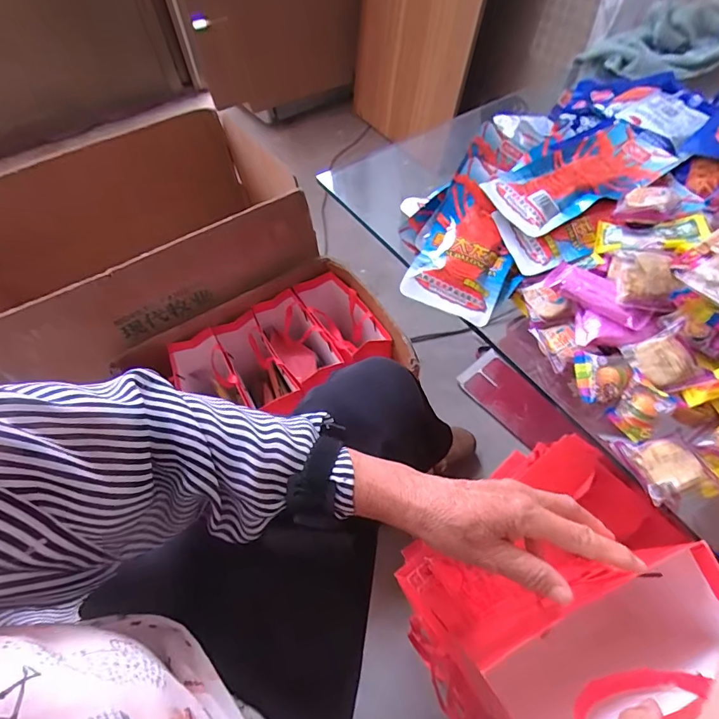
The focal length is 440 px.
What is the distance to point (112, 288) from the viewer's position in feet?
2.249

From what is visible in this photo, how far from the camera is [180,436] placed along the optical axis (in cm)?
31.7

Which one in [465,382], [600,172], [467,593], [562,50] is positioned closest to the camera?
[600,172]

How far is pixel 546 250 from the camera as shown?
0.470m

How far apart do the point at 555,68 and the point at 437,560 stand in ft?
4.061

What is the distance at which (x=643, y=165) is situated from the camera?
49.8 centimetres

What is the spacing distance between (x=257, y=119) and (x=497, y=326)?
1862 mm

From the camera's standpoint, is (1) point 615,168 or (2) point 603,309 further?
(1) point 615,168

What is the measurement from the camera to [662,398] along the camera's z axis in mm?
363

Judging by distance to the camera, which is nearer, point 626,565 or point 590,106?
point 626,565

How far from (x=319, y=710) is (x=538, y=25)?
4.647 ft

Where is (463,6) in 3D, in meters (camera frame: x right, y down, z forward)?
(0.260, -0.885, 1.097)

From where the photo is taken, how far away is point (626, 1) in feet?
2.601

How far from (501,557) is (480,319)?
238mm

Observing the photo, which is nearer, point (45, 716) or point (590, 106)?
point (45, 716)

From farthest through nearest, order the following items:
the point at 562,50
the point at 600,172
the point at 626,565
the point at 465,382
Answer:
the point at 562,50, the point at 465,382, the point at 600,172, the point at 626,565

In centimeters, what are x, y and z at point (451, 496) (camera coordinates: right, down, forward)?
(6.8, 10.1, 32.2)

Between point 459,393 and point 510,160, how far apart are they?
1.765 feet

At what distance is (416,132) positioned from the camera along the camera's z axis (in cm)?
154.6

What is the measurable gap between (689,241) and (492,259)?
7.15 inches

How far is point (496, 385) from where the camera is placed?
0.958 metres

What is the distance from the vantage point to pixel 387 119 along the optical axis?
1688mm

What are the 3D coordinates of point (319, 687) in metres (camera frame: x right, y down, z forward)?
(-0.035, 0.285, 0.379)
